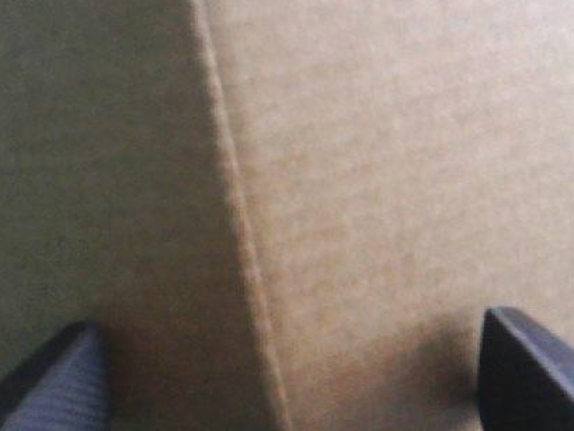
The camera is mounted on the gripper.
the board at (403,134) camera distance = 4.5 in
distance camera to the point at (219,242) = 4.1 in
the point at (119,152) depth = 4.3 in
